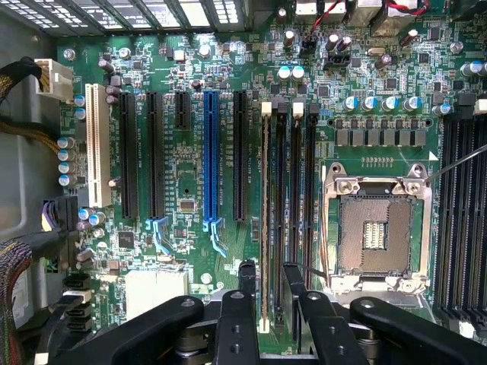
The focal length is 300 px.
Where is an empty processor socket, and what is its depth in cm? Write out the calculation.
Position in the image: (377, 229)
Edges: (372, 273), (376, 195)
Apparent size = √((376 - 372)² + (273 - 195)²) = 78 px
Physical size ≈ 5.6 cm
Depth = focal length × physical size / apparent size = 300 × 5.6 / 78 = 21.5 cm
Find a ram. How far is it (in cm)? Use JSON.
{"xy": [265, 221], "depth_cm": 21.4}
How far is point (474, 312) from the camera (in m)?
0.206
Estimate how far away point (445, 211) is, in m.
0.203
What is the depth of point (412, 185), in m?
0.202
